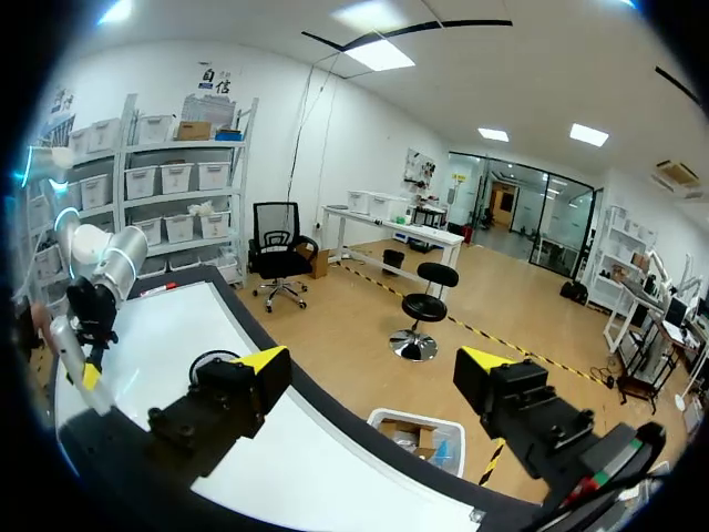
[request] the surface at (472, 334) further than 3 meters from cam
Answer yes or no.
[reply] No.
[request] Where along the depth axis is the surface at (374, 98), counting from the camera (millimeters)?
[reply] 3099 millimeters.
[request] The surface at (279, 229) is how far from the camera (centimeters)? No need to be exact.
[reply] 201 centimeters.
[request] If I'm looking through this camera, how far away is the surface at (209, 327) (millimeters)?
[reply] 439 millimeters.
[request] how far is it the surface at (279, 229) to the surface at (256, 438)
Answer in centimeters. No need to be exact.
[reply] 198 centimeters.
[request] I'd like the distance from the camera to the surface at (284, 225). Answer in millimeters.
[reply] 2042 millimeters.
